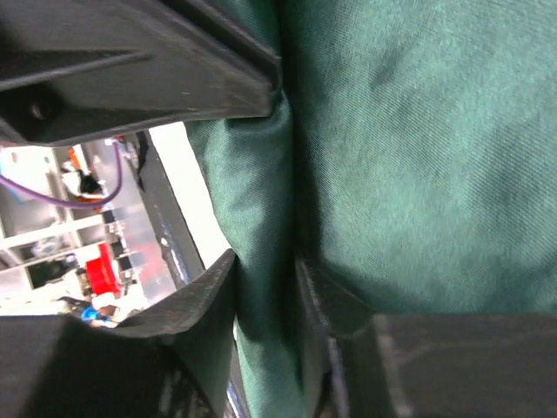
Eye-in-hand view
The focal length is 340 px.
Operator: Looking at this photo, is the surface at [129, 70] farther from the camera than the surface at [133, 191]? Return a boolean.
Robot: false
Operator: What's the distance from my viewpoint to the surface at [446, 16]?
Robot: 73 millimetres
Operator: Please tell me whether the surface at [170, 117] or the surface at [68, 153] is farther from the camera.
Robot: the surface at [68, 153]
Operator: Give me the range from the camera to the surface at [354, 244].
Robot: 116 millimetres
Operator: Depth to the surface at [23, 280], please.
Robot: 2030 millimetres
Operator: what is distance between the surface at [23, 280] and the surface at [446, 16]
Robot: 2558 millimetres
Operator: How far is the surface at [354, 244] to the surface at [129, 70]?
Robot: 87 millimetres
